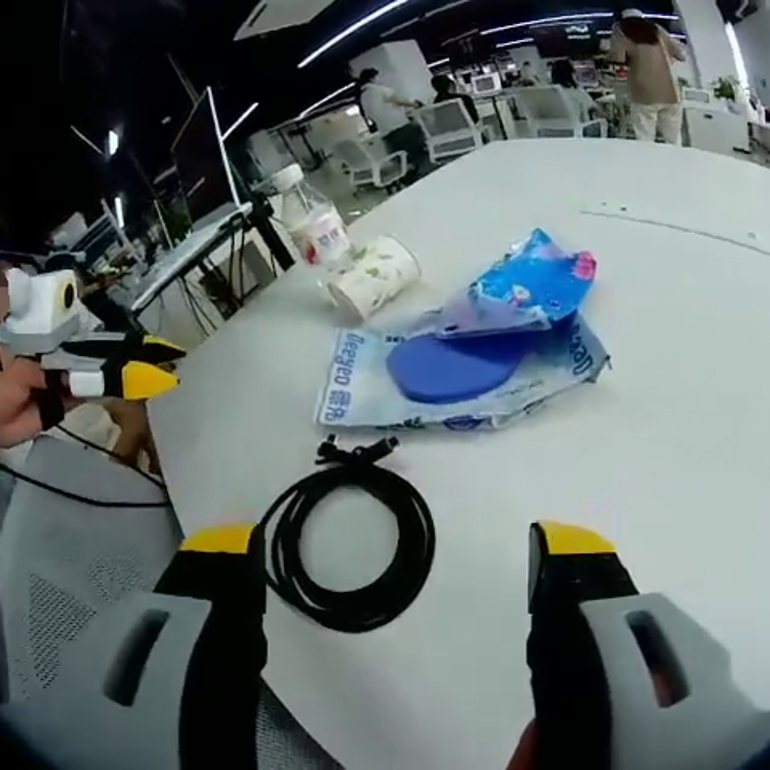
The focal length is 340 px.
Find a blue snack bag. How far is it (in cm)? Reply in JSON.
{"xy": [530, 289], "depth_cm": 24.3}
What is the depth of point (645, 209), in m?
0.312
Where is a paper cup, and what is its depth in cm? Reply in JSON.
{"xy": [384, 268], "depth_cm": 32.3}
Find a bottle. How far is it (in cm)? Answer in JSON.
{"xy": [313, 220], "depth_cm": 31.9}
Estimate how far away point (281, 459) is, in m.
0.257
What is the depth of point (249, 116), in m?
3.782
